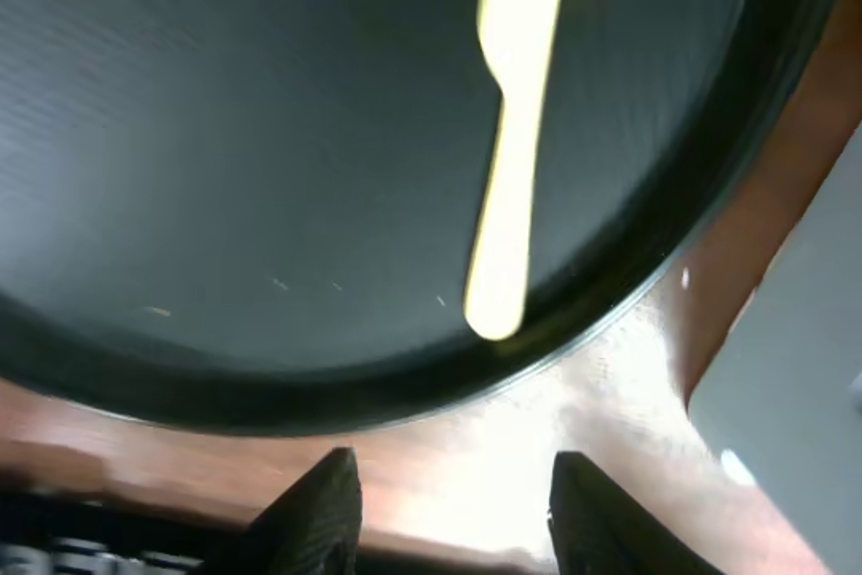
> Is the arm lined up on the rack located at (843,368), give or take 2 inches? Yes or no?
no
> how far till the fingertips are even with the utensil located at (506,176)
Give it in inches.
Around 4.7 inches forward.
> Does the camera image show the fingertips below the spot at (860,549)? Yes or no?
No.
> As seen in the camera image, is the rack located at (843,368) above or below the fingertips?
In the camera image, the rack located at (843,368) is above the fingertips.
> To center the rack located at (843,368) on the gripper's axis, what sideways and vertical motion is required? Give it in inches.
In the tool frame, pointing the fingers straight at the rack located at (843,368) calls for a shift of 5.0 inches right and 0.9 inches down.
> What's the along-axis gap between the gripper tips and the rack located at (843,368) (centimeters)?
About 7.0 centimeters, forward only.
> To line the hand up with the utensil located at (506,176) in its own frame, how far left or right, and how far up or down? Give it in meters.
It's 0.018 meters right and 0.028 meters up in the gripper's frame.
